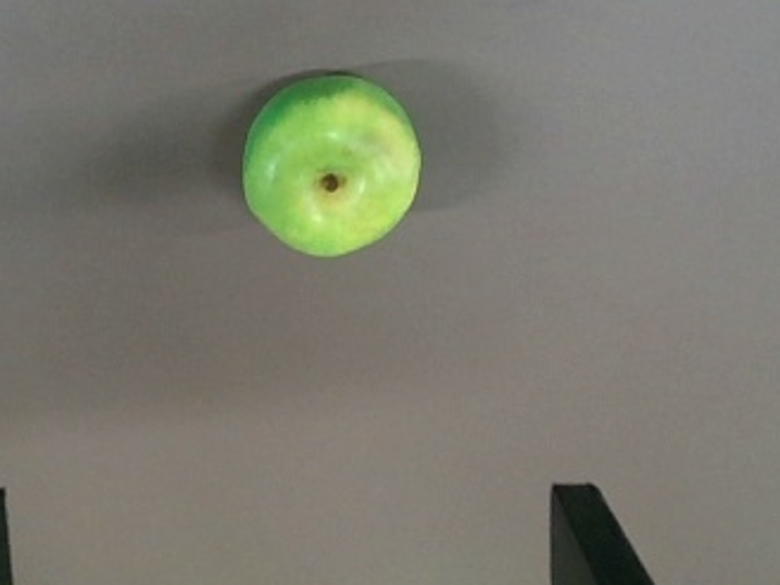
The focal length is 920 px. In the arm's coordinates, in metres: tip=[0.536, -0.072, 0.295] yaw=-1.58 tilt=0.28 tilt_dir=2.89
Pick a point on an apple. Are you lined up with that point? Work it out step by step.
Apple: at (331, 146)
Where the gripper would land: (350, 71)
Error right in the image ≈ -0.007 m
Error up in the image ≈ -0.023 m
Image right, in the arm's axes = (cos(yaw), sin(yaw)) = (cos(-1.58), sin(-1.58)) = (-0.009, -1.000)
Image up, in the arm's axes = (-sin(yaw), cos(yaw)) = (1.000, -0.009)
Move = error right * image right + error up * image up = -0.007 * (-0.009, -1.000) + (-0.023) * (1.000, -0.009) = (-0.023, 0.007) m
New position = tip + move = (0.536, -0.072) + (-0.023, 0.007) = (0.513, -0.065) m
Length of the move = sqrt((-0.023)^2 + 0.007^2) = 0.024 m
Lined up (within 0.02 m)? 0.024 >= 0.02, so no
